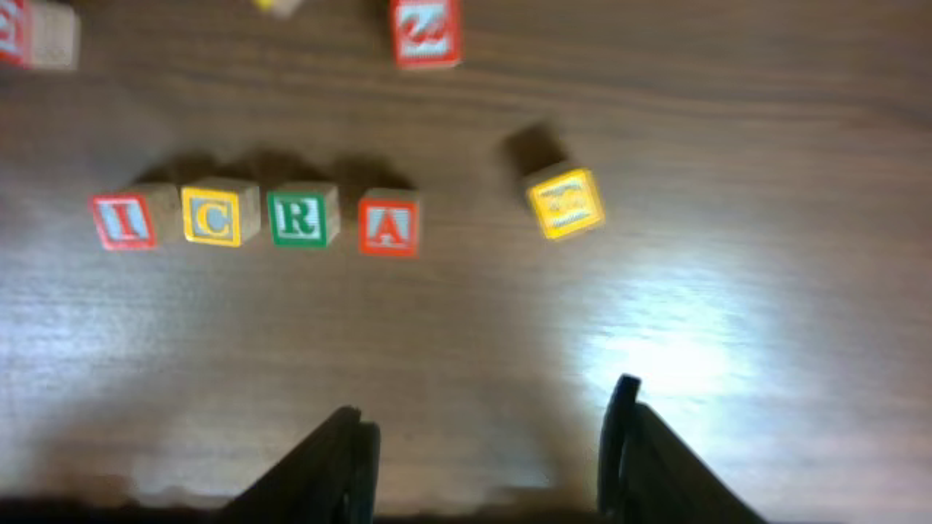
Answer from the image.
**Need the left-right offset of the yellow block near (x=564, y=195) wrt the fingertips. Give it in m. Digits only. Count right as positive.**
+0.054

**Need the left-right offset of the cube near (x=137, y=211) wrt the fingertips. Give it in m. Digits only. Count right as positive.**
-0.176

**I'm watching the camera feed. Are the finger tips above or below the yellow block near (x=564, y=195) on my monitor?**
below

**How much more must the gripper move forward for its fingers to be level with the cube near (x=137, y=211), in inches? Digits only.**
6.6

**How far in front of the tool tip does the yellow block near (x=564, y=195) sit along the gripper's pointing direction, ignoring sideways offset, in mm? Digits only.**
173

